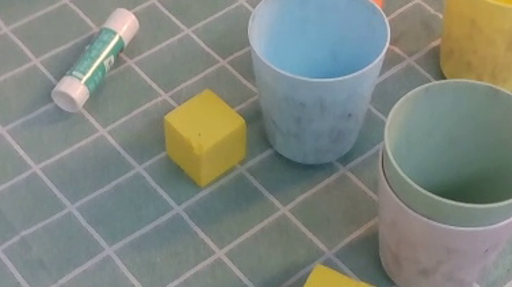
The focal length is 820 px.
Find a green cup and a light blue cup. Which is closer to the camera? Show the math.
Green cup: at (467, 152), depth: about 42.9 cm
Light blue cup: at (320, 37), depth: about 48.7 cm
Depths: 42.9 < 48.7
Closer: green cup
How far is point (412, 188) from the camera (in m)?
0.368
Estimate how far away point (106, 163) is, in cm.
50.3
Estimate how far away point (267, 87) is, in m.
0.449
